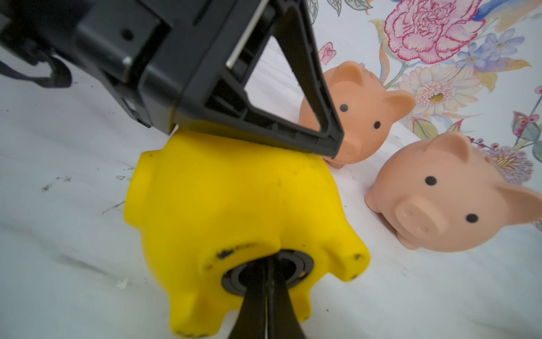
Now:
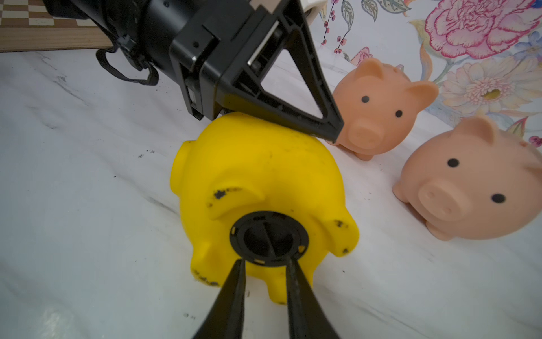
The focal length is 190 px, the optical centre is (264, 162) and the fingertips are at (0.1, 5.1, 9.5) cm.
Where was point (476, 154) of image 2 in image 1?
[452, 172]
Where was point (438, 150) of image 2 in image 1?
[414, 164]
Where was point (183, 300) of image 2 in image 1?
out of view
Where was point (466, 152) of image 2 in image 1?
[443, 170]
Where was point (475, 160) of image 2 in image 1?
[451, 178]
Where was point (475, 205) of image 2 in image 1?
[451, 224]
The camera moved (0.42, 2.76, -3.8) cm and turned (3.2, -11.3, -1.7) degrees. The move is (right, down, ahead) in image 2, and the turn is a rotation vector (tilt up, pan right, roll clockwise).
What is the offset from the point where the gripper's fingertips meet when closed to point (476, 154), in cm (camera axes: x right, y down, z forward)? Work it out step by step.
Match in image 1: (452, 172)
Lens distortion: small
Without the rotation = (452, 172) rotated by (-3.2, 11.3, 1.7) degrees = (547, 195)
Shift in x = 547 - 476 = 71 px
Pixels from centre = 547 - 264 = 283 px
Depth = (focal length · move right - pixels from centre · move ahead) / shift = (190 · 0.42 - 283 · (-3.8)) / 71 = (79.8 - (-1075.4)) / 71 = 1155.2 / 71 = 16.3 cm
Right of the camera = (x - centre x) · depth / focal length = (476 - 264) · 16.3 / 190 = 18.2 cm
Down from the camera = (y - centre y) · depth / focal length = (154 - 162) · 16.3 / 190 = -0.7 cm
From the fingertips = (right, down, depth) - fingertips = (18.2, -0.7, 16.3) - (0.1, 5.1, 9.5) = (18.1, -5.8, 6.8) cm
Between the fingers? no
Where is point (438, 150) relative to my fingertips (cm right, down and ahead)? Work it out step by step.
Match in image 1: (414, 164)
Lens distortion: small
Without the rotation = (414, 164) rotated by (-3.2, 11.3, 1.7) degrees = (488, 182)
Shift in x = 488 - 438 = 50 px
Pixels from centre = 488 - 264 = 224 px
Depth = (focal length · move right - pixels from centre · move ahead) / shift = (190 · 0.42 - 224 · (-3.8)) / 50 = (79.8 - (-851.2)) / 50 = 931 / 50 = 18.6 cm
Right of the camera = (x - centre x) · depth / focal length = (438 - 264) · 18.6 / 190 = 17.0 cm
Down from the camera = (y - centre y) · depth / focal length = (150 - 162) · 18.6 / 190 = -1.2 cm
From the fingertips = (right, down, depth) - fingertips = (17.0, -1.2, 18.6) - (0.1, 5.1, 9.5) = (16.9, -6.3, 9.1) cm
Between the fingers? no
